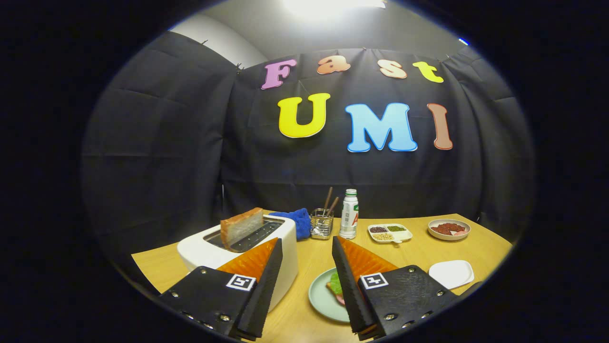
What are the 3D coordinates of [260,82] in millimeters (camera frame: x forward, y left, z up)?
(908, 362, 807)

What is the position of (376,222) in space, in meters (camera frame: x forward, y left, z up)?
(0.664, -0.315, -0.241)

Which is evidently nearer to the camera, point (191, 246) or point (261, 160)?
point (191, 246)

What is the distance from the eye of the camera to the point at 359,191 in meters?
0.73

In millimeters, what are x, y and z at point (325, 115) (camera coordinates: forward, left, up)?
(771, -87, 385)

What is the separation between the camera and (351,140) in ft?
2.43

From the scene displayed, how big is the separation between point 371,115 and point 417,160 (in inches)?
13.92

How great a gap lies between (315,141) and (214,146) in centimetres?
71.0

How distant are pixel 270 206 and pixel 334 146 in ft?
1.71

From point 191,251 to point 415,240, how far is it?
0.63 meters

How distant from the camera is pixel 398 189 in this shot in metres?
0.69

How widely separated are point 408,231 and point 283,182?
66.9 centimetres

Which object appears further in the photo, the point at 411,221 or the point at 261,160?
the point at 261,160

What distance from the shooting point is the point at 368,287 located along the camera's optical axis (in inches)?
2.22

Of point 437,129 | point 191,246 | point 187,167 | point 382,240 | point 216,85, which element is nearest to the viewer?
point 191,246

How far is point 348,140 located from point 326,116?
0.20m

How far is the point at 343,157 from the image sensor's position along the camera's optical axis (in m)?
0.75

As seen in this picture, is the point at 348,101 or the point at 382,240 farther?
the point at 348,101

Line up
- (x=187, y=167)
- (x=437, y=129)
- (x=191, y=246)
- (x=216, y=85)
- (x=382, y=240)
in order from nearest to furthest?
1. (x=191, y=246)
2. (x=382, y=240)
3. (x=437, y=129)
4. (x=187, y=167)
5. (x=216, y=85)

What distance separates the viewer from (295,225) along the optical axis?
275mm

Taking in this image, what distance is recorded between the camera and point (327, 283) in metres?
0.25

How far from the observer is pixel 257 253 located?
0.357 ft

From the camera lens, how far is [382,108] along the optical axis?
68.3 cm
